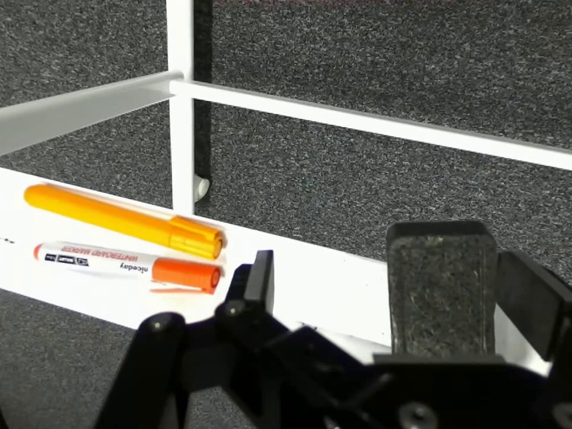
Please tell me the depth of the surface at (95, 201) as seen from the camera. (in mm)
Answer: Roughly 273 millimetres from the viewpoint.
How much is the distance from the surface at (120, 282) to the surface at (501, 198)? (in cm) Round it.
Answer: 93 centimetres or so.
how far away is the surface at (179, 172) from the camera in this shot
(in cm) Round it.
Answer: Roughly 107 centimetres from the viewpoint.
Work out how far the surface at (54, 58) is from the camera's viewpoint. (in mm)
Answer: Depth: 1150 millimetres.
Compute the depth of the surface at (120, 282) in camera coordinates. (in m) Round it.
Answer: Depth: 0.29 metres.
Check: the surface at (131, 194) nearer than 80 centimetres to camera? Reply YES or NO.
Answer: NO.
